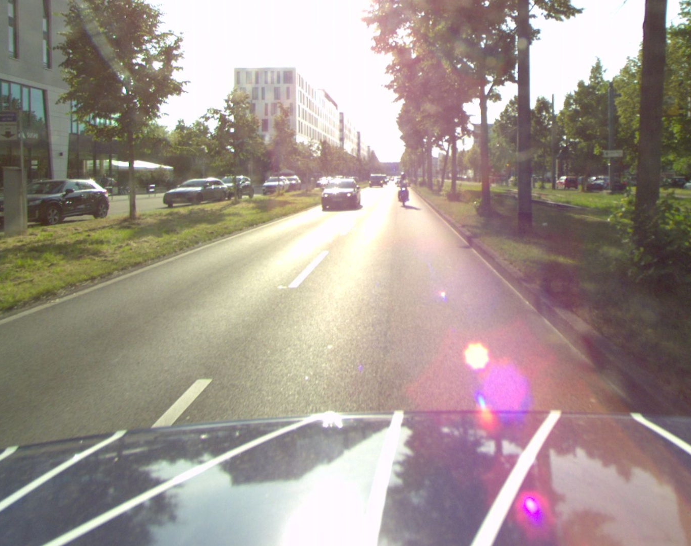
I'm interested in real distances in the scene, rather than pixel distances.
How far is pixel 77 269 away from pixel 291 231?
6463 millimetres

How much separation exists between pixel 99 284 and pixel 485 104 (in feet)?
38.6

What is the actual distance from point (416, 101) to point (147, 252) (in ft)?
52.3

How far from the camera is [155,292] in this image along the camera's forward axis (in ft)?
24.8

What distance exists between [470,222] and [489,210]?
168cm

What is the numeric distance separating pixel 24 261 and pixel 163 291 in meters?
3.97

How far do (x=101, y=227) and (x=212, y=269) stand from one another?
812 centimetres

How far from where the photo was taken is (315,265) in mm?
9144

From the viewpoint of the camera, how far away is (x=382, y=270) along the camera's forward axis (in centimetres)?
830

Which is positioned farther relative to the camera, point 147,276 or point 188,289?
point 147,276

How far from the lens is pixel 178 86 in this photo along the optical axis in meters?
15.5

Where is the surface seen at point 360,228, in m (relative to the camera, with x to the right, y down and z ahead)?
(0.56, -1.47, 14.94)

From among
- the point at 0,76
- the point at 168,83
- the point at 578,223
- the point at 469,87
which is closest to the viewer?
the point at 578,223

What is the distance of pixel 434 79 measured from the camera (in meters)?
20.2

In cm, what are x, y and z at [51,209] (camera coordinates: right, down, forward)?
(-926, -217, 1595)

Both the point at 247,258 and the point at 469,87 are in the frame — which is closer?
the point at 247,258

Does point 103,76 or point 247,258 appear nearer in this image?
point 247,258

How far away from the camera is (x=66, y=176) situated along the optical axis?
32321 mm

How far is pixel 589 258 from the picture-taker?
26.4 feet

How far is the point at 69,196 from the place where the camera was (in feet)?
53.7

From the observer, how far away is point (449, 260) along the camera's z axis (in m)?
8.90

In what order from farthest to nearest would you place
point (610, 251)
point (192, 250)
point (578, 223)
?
point (578, 223) > point (192, 250) > point (610, 251)

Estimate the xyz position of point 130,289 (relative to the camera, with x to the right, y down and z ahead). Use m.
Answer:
(-3.28, 0.18, 7.85)
